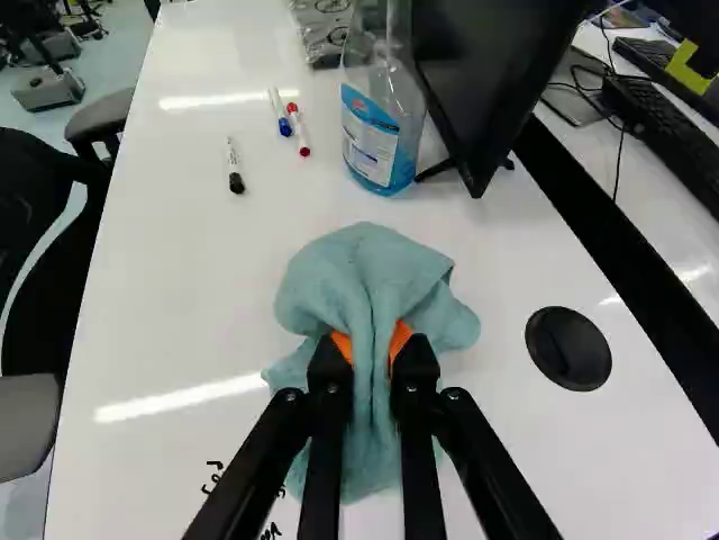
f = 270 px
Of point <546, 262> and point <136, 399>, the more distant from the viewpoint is point <546, 262>.
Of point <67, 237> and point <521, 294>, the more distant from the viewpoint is point <67, 237>.
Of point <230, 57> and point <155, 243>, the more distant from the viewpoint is point <230, 57>.
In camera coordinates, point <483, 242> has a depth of three hundred forty-five millimetres.
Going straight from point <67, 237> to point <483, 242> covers eight hundred seventy millimetres.
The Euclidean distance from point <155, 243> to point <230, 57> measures four hundred forty-seven millimetres.
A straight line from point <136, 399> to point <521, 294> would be four hundred fourteen millimetres long.
